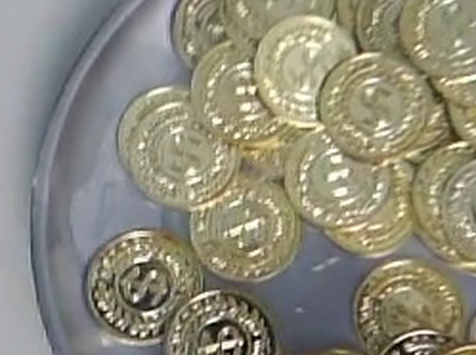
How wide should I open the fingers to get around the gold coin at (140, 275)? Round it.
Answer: 3 centimetres
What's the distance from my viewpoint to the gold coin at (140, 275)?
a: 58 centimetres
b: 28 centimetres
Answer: b
